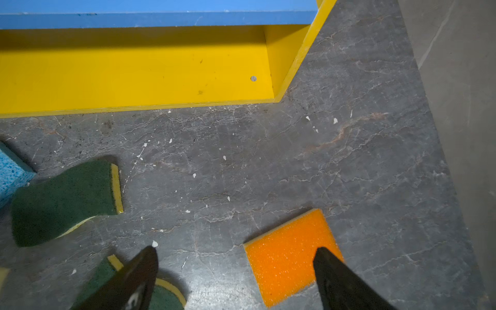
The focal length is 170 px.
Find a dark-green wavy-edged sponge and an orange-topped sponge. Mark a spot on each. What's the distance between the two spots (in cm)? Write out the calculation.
Dark-green wavy-edged sponge: at (52, 206), depth ≈ 20.8 cm
Orange-topped sponge: at (279, 252), depth ≈ 22.2 cm
Offset in the image plane ≈ 28.2 cm
Depth offset = 22.2 - 20.8 = 1.4 cm
Straight-line distance = √(offset in the image plane² + depth offset²) = √(28.2² + 1.4²) = 28.2 cm
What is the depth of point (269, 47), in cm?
28.6
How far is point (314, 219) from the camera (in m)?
0.23
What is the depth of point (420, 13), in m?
0.37
